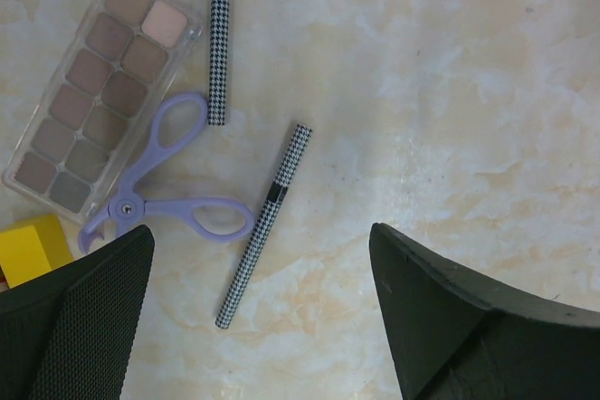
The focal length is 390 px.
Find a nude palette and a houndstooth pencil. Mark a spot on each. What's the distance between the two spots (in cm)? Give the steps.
Nude palette: at (138, 33), depth ≈ 20.2 cm
Houndstooth pencil: at (279, 187), depth ≈ 21.9 cm
Gap in the image plane ≈ 10.9 cm
Depth gap = 21.9 - 20.2 = 1.7 cm
Distance = sqrt(gap in the image plane^2 + depth gap^2) = sqrt(10.9^2 + 1.7^2) = 11.0 cm
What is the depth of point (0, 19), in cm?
20.1
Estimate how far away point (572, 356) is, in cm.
5.3
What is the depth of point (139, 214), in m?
0.209
